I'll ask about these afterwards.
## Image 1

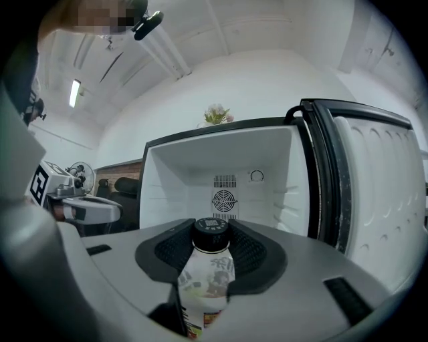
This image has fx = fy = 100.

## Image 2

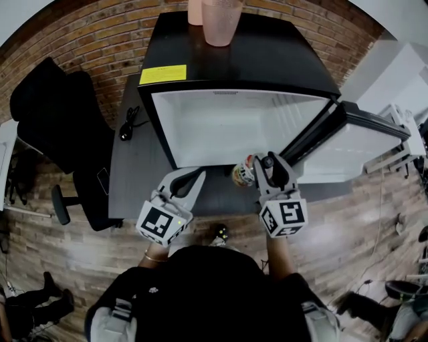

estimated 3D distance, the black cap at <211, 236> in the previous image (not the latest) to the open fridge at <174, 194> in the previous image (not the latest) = 0.321 meters
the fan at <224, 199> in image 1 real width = 0.080 meters
